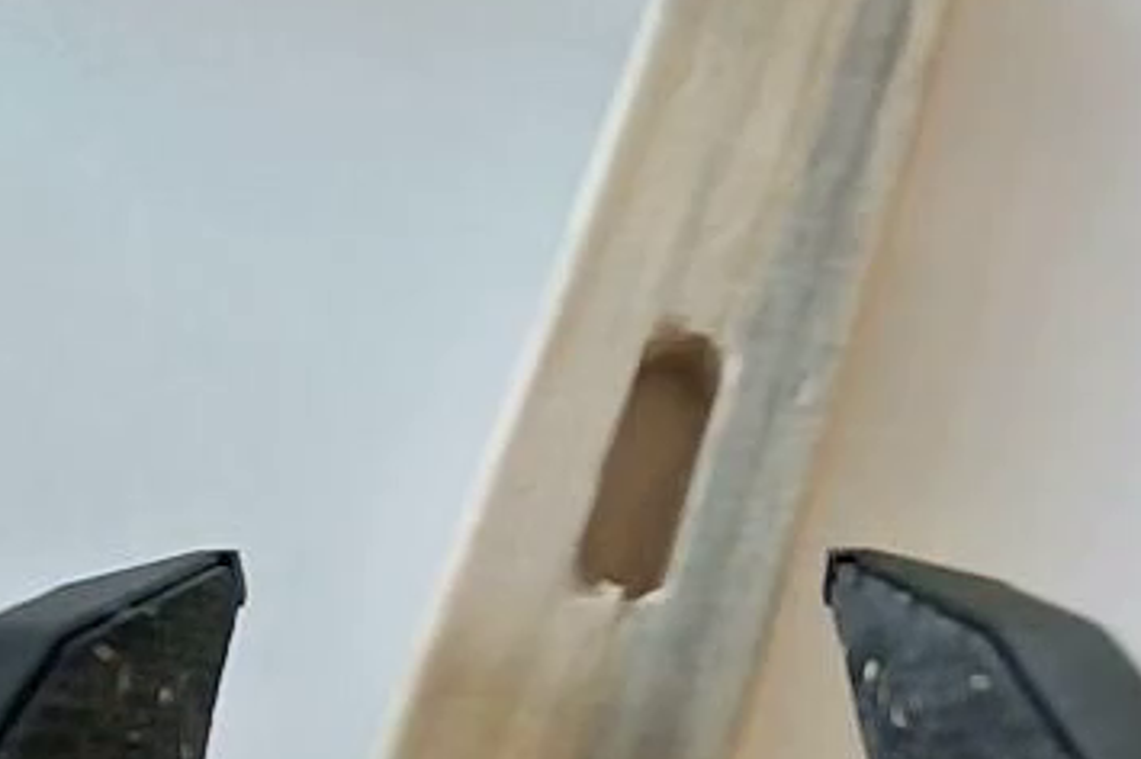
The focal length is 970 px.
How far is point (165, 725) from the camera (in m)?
0.09
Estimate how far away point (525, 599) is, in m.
0.10
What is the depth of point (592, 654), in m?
0.10
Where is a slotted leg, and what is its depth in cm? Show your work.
Pixel: (650, 664)
Edges: (499, 450), (792, 555)
Apparent size = √((792 − 499)² + (555 − 450)²) = 311 px
Physical size ≈ 3.4 cm
Distance = focal length × physical size ÷ apparent size = 970 × 3.4 ÷ 311 = 10.6 cm
